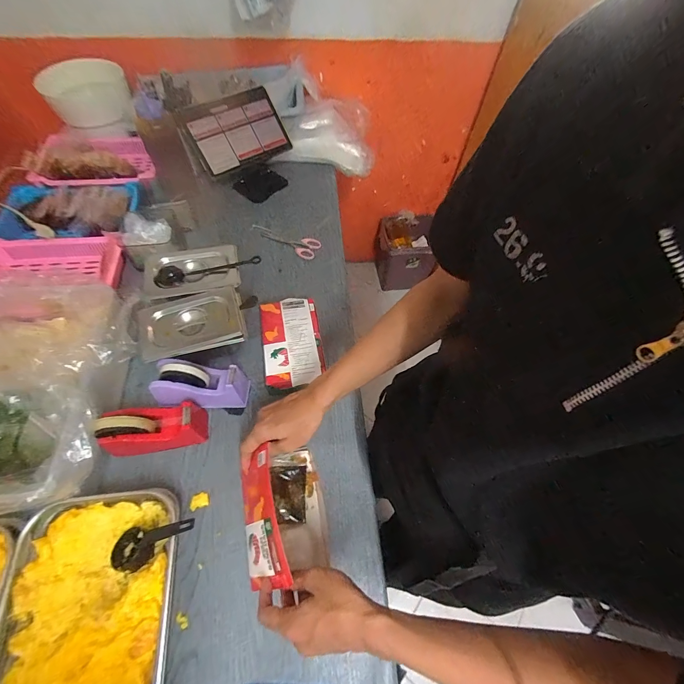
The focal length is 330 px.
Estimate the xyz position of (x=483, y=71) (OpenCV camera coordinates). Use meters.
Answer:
(0.483, -0.923, 1.136)

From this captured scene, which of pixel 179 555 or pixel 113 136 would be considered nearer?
pixel 179 555

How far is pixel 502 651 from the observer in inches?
11.88

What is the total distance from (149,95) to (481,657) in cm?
110.5

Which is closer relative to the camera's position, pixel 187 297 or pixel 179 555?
pixel 179 555

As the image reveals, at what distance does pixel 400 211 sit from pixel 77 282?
1310mm

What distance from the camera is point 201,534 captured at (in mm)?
540

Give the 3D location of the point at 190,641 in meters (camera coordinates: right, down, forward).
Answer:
(-0.214, 0.422, 0.470)

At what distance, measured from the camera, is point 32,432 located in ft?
1.799

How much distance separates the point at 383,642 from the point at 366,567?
22.6 cm

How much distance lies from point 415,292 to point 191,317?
411 mm

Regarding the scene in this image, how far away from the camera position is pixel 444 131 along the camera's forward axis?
1308 millimetres

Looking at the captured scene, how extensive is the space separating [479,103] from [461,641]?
150.8 cm

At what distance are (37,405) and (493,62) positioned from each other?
155.7 centimetres

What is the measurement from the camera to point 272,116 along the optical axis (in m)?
0.903

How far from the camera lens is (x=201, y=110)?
80.5 centimetres

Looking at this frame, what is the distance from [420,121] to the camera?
4.162 feet

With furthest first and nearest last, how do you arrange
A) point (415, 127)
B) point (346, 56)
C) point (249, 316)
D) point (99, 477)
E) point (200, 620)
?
point (415, 127) > point (346, 56) > point (249, 316) > point (99, 477) > point (200, 620)

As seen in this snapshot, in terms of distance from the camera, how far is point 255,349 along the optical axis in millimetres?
718

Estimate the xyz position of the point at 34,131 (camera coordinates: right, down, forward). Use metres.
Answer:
(-1.064, -0.728, 1.150)

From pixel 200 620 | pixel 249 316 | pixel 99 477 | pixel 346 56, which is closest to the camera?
pixel 200 620

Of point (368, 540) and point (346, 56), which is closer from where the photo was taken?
point (368, 540)

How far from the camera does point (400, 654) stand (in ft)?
1.027
